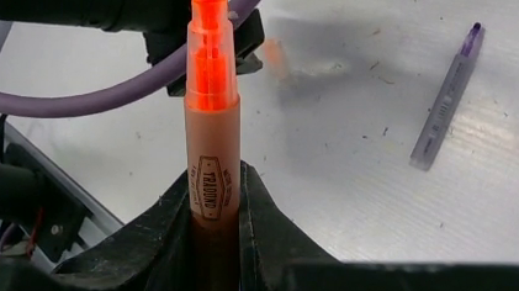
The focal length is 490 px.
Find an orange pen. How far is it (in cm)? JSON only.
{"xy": [212, 93], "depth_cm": 8.8}
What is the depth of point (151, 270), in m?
0.074
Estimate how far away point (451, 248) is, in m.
0.300
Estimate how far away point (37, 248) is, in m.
0.554
